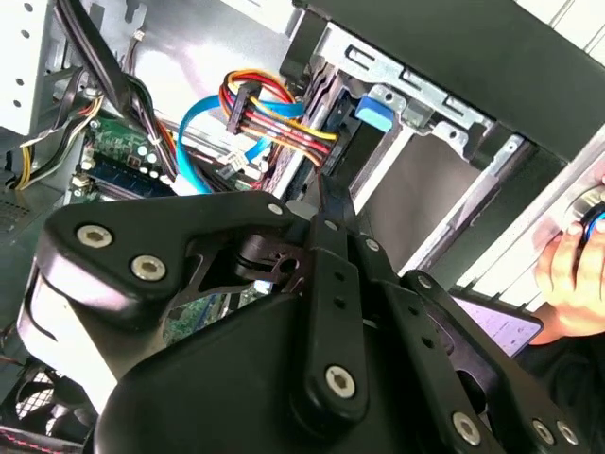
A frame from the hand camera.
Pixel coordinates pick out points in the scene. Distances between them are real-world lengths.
Length of the straight line joining pixel (257, 380) and pixel (142, 248)? Reply in plain English.

1.4in or so.

Length of the straight line joining the red-yellow power plug at (250, 99) and pixel (449, 430)? Reply in plain English.

5.9in or so.

Length of the straight line joining pixel (544, 349) and pixel (561, 31)? Reply in plain English.

17.4in or so.

